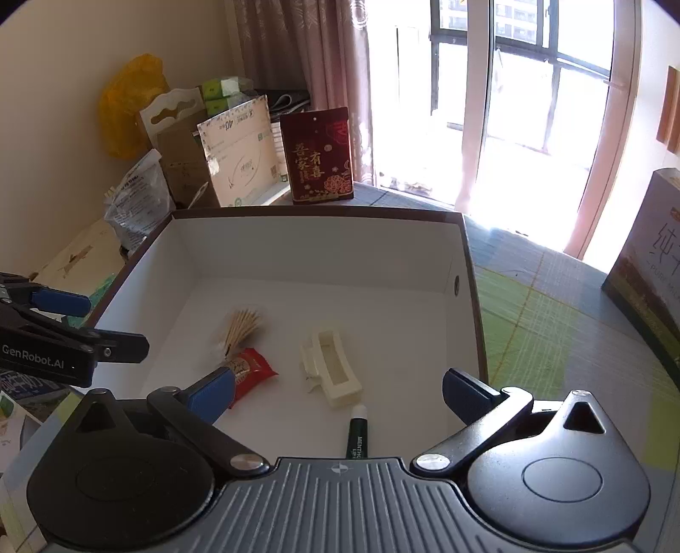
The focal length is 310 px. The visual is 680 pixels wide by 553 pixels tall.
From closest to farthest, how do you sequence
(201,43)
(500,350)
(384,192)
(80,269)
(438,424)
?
(438,424) → (500,350) → (384,192) → (80,269) → (201,43)

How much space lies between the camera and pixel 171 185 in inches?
42.04

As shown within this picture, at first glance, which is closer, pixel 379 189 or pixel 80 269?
pixel 379 189

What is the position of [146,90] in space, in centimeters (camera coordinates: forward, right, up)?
(96.9, -81.8, 87.8)

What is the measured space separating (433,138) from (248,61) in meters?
1.114

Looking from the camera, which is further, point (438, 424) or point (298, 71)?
point (298, 71)

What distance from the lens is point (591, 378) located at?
0.273 metres

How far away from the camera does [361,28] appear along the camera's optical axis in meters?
0.998

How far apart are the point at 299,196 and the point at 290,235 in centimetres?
19.7

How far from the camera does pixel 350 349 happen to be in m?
0.334

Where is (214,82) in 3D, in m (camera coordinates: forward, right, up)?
(1.019, -0.505, 0.873)

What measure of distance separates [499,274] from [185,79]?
1.716 meters

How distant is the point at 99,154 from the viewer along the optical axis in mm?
1086

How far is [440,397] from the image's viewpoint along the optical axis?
28.9 centimetres

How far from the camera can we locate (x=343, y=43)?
104.7 centimetres

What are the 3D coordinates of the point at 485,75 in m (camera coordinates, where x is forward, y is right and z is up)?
(1.035, 0.651, 0.968)

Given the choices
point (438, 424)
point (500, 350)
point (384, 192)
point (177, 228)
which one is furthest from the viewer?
point (384, 192)

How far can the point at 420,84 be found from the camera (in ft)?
4.633

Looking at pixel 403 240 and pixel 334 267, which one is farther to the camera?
pixel 334 267

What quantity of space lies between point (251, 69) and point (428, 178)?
1.201m

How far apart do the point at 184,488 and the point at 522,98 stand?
165.0 centimetres

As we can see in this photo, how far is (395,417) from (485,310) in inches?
6.93

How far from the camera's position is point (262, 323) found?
0.365 metres
